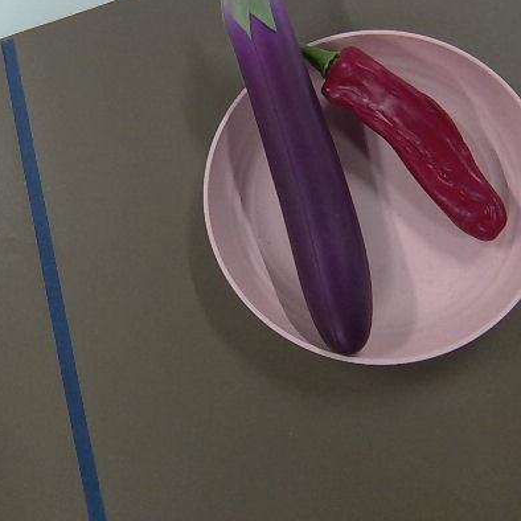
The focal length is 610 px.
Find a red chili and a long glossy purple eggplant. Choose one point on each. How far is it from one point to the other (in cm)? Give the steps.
Red chili: pixel (406, 117), depth ~ 34.9 cm
Long glossy purple eggplant: pixel (318, 209), depth ~ 34.0 cm
Difference in the image plane ~ 7.4 cm
Depth difference = 34.9 - 34.0 = 0.9 cm
Total distance = sqrt(difference in the image plane**2 + depth difference**2) = sqrt(7.4**2 + 0.9**2) = 7.5 cm
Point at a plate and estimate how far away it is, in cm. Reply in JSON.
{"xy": [444, 283], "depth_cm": 36.0}
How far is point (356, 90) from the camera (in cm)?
35.4
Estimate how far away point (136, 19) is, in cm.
43.6
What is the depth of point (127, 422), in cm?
37.4
